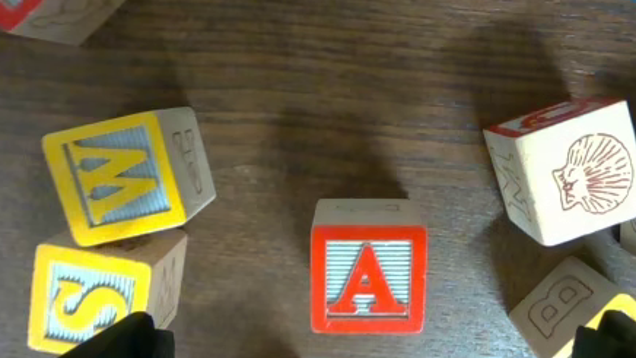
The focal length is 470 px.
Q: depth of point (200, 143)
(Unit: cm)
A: about 14.9 centimeters
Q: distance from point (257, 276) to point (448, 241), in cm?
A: about 6.4 centimeters
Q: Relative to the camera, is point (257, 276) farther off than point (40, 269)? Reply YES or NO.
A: YES
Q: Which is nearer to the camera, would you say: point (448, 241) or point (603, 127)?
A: point (603, 127)
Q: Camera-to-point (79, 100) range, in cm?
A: about 15.4 centimeters
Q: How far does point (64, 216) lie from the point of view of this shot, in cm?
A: about 16.1 centimeters
